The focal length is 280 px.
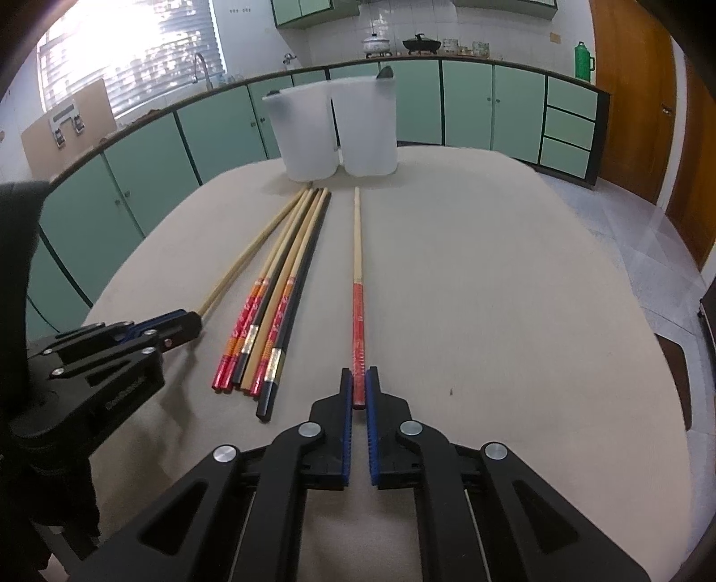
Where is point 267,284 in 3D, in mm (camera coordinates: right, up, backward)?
(-63, 14, -183)

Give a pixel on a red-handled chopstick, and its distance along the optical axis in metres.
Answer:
[357,287], 0.167 metres

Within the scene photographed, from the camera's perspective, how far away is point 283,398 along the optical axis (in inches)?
5.05

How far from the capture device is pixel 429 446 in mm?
67

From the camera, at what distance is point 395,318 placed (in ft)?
0.503

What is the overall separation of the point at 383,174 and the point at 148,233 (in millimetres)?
1320

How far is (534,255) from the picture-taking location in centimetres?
17.4

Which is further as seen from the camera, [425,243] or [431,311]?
[425,243]

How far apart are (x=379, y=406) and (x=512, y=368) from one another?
78 mm

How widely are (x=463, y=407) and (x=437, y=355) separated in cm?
3.1

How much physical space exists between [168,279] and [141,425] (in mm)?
148

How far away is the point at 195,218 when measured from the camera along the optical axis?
30.2 centimetres

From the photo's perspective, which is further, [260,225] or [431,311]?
[260,225]

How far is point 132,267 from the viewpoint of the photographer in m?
0.257

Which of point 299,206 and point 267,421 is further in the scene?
point 299,206

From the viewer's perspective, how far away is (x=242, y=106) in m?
1.183

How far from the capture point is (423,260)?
0.183 metres

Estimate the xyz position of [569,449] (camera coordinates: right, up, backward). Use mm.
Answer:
(99, -67, -86)
